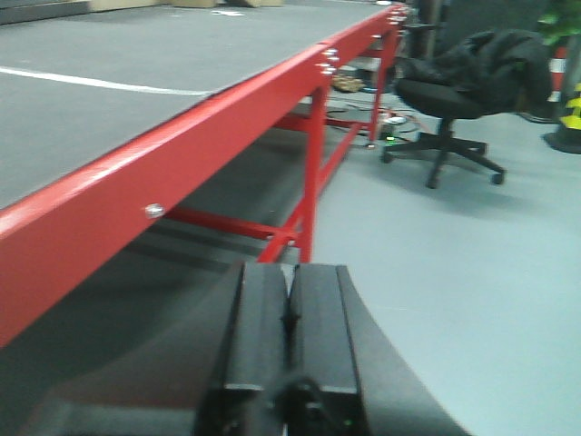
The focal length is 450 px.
How far from the surface at (543,301) is the surface at (527,309)? 0.08 m
If I'm looking through this camera, how far away is the surface at (527,309)? 1.49 m
How far from the camera would you say the surface at (93,204) is? 0.43 m
Please tell me the depth of the surface at (543,301) as seen from the camera. 1.52 m
At what distance from the camera does the surface at (136,293) appear? 1.50 m
How much distance separates the camera from the surface at (152,298)? 1.49 m
What's the range from the camera to the surface at (510,245)? 1.77 m
